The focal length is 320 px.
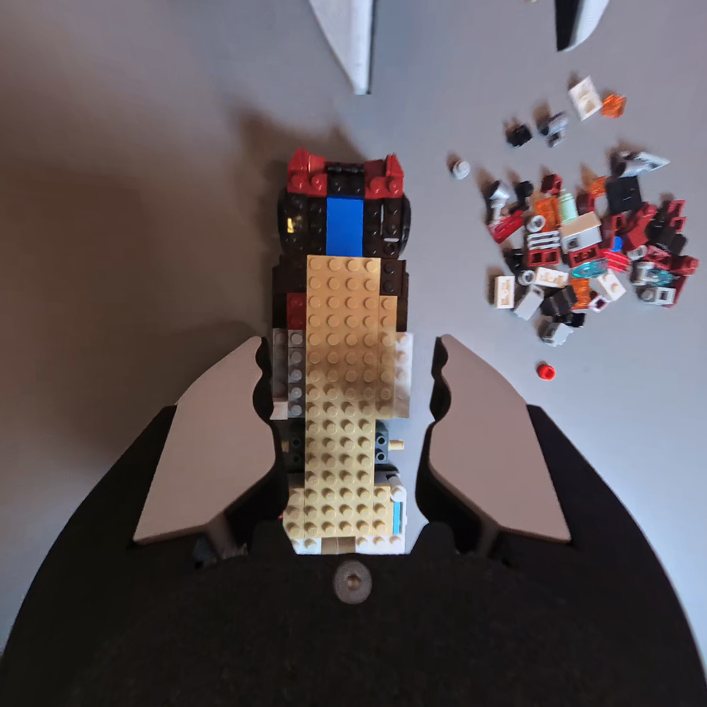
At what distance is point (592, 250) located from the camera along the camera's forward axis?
0.167 meters

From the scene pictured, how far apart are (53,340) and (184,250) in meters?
0.073

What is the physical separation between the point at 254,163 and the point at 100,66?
0.242 feet

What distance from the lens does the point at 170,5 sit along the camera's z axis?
0.463 feet

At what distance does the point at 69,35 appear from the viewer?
138 millimetres

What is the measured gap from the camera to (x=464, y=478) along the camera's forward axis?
69mm

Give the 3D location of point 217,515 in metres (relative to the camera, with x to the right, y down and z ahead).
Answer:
(-0.027, 0.032, 0.062)

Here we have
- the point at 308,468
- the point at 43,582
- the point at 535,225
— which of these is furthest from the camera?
the point at 535,225

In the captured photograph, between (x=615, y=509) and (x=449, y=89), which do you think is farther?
(x=449, y=89)

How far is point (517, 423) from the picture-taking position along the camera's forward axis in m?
0.083

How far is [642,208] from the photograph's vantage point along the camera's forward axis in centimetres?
16.8

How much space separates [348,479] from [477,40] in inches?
8.51

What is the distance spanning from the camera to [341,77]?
0.151 metres

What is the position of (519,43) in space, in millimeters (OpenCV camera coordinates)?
(81, -150, 158)

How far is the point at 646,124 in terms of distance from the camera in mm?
168

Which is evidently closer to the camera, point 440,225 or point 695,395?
point 440,225

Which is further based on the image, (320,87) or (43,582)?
(320,87)

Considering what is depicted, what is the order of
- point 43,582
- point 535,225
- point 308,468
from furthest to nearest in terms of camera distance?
point 535,225, point 308,468, point 43,582

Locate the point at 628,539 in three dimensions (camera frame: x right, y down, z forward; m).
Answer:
(0.050, 0.034, 0.058)

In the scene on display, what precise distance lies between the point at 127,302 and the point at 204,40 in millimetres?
122

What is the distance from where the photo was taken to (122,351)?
15.1cm

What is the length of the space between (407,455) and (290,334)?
9.0 centimetres

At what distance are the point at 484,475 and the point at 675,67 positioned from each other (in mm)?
241
